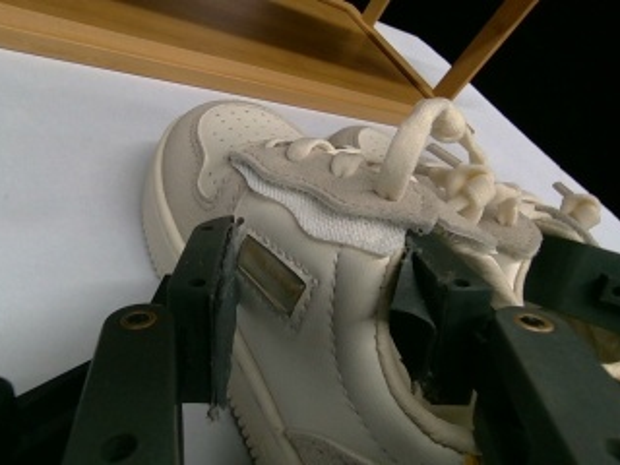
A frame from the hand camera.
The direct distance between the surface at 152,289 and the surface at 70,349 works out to 3 centimeters.
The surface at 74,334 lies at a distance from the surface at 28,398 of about 5 centimeters.
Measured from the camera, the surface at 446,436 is 8 centimeters away.
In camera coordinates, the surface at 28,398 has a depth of 6 centimeters.
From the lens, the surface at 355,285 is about 9 centimeters away.
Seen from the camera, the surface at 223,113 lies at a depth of 15 centimeters.
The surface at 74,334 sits 11 centimeters from the camera.
